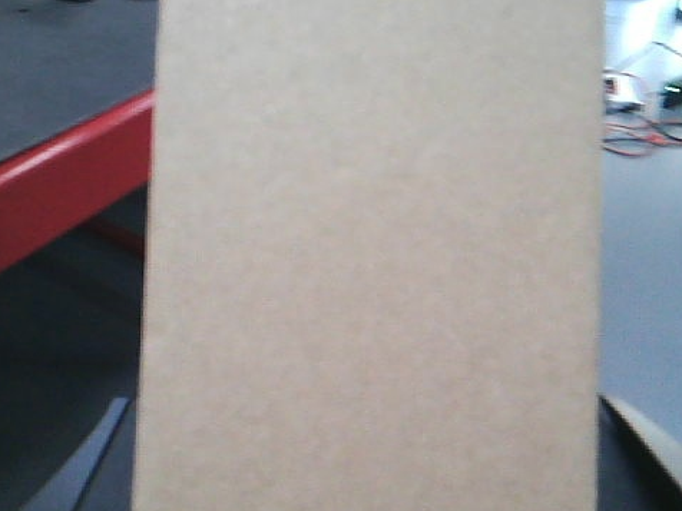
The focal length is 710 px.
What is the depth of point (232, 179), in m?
0.08
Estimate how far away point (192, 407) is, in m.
0.08
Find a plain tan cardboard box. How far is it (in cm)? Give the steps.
Position in the image: (368, 444)
Opposite edges: (149, 269), (596, 277)
Size in pixels = sqrt((596 - 149)^2 + (277 - 269)^2) = 447 px
Physical size: about 5.0 cm
Distance from the camera = focal length * physical size / size in pixels = 710 * 5.0 / 447 = 7.9 cm
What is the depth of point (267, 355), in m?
0.08
